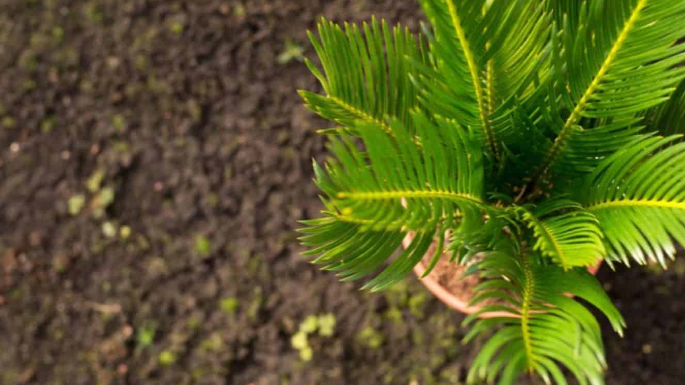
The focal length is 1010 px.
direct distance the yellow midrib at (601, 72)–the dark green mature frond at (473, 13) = 9.9 cm
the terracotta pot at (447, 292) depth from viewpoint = 89.2 cm
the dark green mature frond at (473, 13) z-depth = 66.5 cm
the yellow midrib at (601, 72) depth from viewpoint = 68.9 cm
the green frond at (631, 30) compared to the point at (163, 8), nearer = the green frond at (631, 30)
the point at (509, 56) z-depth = 71.0 cm
